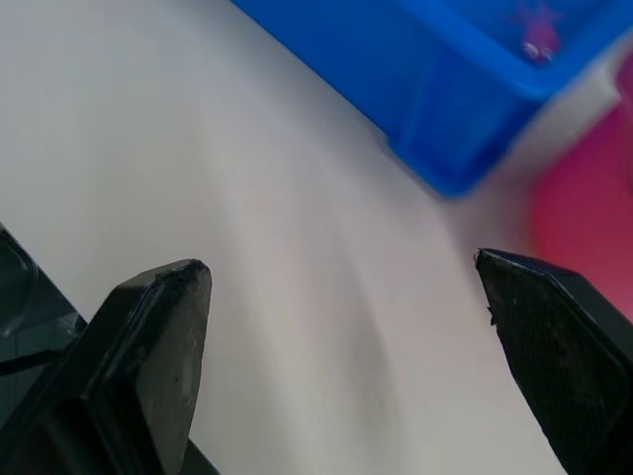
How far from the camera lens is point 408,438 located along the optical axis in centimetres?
16.3

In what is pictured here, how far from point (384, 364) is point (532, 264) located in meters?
0.11

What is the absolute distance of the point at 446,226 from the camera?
0.20 metres

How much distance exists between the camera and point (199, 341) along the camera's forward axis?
0.09m

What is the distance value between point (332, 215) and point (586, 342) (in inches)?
5.86

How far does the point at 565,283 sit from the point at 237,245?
0.15m

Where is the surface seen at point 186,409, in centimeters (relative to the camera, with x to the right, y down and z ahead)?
(-2.5, 3.4, 7.5)

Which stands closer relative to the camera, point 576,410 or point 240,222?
point 576,410

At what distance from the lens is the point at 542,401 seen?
72mm

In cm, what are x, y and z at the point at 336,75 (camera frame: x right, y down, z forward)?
(1.2, -9.0, 22.1)

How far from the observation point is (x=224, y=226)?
200mm

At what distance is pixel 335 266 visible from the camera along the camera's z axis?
0.19 metres

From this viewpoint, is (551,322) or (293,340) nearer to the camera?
(551,322)

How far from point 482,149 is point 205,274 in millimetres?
143

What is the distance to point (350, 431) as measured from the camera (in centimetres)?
16.5

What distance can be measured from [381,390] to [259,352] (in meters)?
0.06

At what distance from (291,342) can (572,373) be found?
130mm

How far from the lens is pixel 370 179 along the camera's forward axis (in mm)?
211

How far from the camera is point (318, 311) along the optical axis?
0.18 m

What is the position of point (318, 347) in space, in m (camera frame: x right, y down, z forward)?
(0.001, 0.053, 0.178)

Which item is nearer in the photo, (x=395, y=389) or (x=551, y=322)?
(x=551, y=322)
